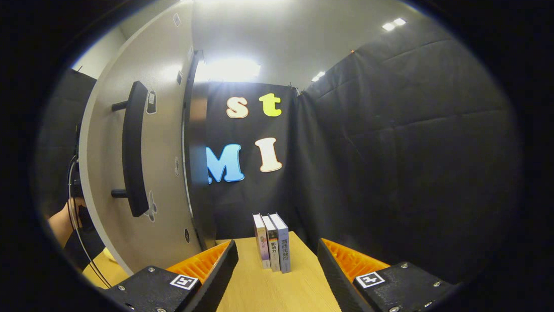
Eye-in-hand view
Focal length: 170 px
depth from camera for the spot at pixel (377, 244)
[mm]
572 millimeters
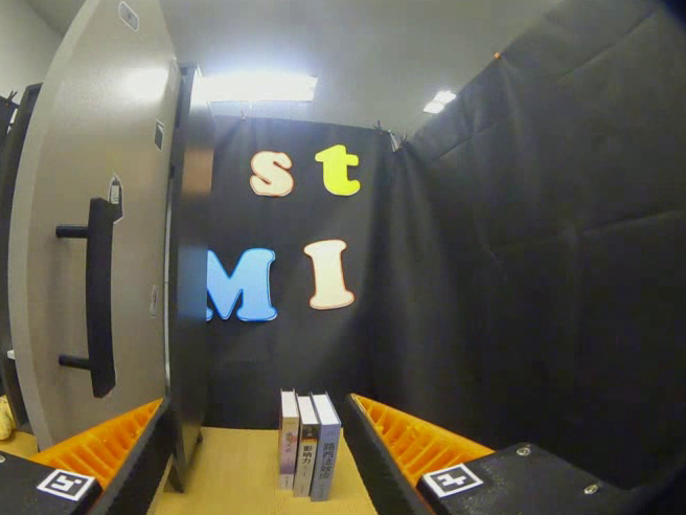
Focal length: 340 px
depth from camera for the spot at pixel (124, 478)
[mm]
65 millimeters
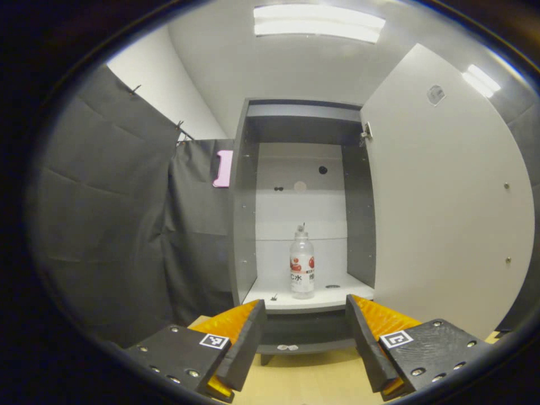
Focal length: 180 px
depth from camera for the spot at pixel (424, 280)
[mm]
201 millimeters
